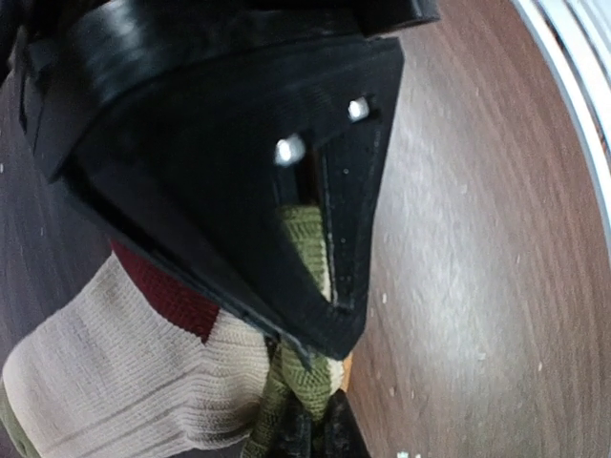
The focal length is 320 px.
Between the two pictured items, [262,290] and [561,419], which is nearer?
[262,290]

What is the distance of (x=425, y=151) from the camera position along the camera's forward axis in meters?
0.109

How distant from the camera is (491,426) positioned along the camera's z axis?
0.351 ft

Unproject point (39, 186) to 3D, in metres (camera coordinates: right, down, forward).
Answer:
(-0.123, -0.023, 0.106)

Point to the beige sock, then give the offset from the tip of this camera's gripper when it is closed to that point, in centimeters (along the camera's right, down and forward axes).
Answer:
[115,372], offset (-8.0, 0.1, 1.1)

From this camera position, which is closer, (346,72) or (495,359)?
(346,72)

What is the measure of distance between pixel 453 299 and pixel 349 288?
53 millimetres

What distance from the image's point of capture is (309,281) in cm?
6.2

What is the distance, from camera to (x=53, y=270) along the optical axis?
106mm

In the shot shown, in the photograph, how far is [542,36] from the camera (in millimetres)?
111

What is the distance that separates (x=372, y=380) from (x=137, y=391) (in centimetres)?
9.1

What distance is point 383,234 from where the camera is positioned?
10.8cm

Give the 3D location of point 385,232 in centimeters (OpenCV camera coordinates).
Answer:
(2.4, -0.2, 10.8)

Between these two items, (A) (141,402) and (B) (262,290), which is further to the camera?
(A) (141,402)

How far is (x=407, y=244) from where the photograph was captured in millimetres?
108

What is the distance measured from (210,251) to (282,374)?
0.059m

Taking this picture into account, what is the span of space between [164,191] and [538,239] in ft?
0.433

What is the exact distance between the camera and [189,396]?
96 mm
